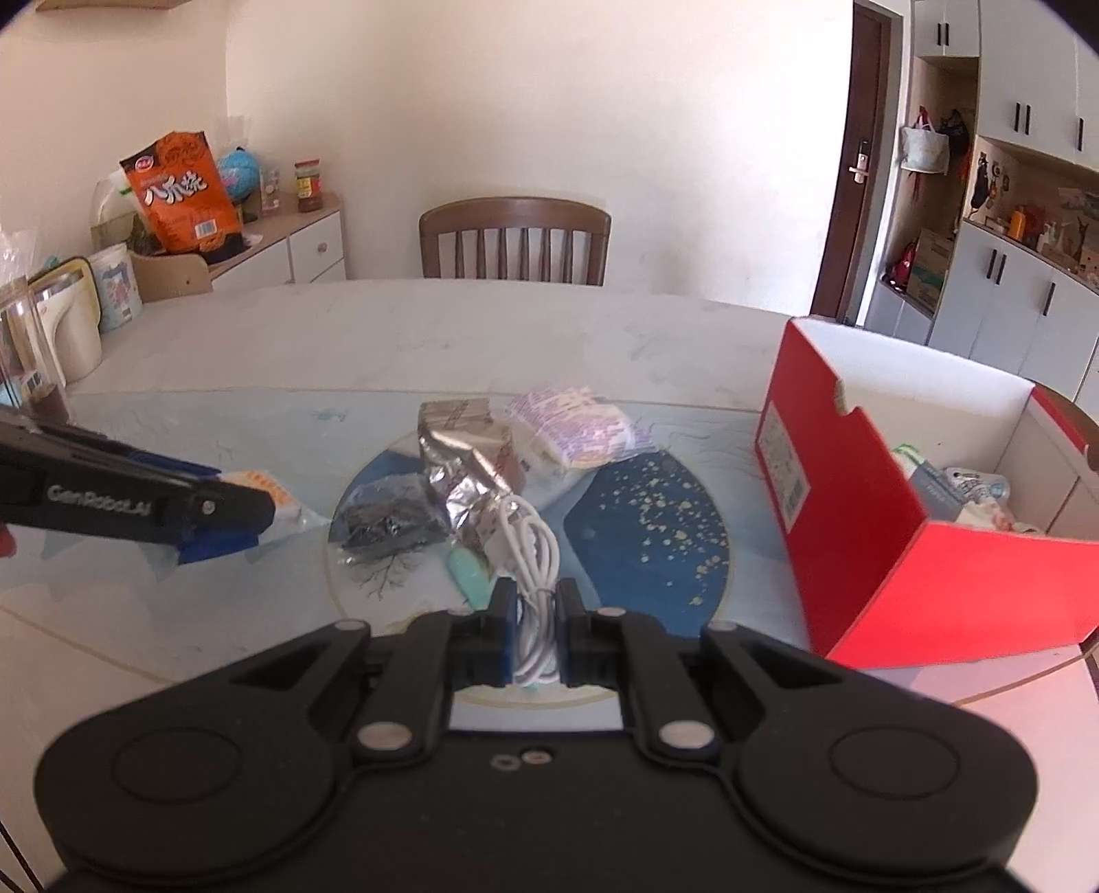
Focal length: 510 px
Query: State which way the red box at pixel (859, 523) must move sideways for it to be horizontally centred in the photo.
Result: left
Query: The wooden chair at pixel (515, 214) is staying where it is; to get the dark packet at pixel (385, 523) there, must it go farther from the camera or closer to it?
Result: farther
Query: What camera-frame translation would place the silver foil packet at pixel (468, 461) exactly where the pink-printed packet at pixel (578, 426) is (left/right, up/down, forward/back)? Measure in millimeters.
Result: 63 millimetres to the right, 22 millimetres up and 45 millimetres forward
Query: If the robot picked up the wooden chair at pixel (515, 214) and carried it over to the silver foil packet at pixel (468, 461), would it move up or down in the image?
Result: down
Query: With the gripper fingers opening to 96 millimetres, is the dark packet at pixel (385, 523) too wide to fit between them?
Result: no
